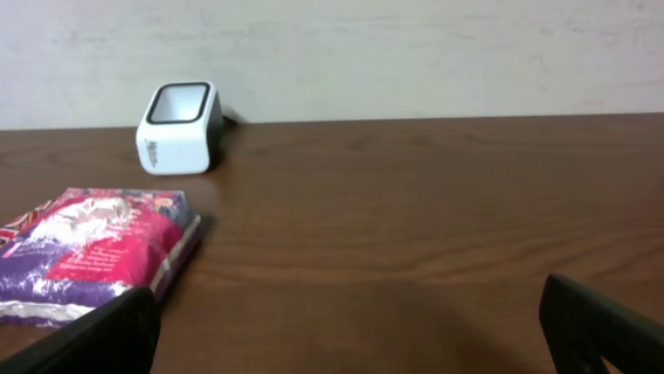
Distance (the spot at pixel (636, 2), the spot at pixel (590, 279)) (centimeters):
42.6
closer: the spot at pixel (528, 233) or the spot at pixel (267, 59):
spot at pixel (528, 233)
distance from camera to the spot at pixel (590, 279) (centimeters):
31.2
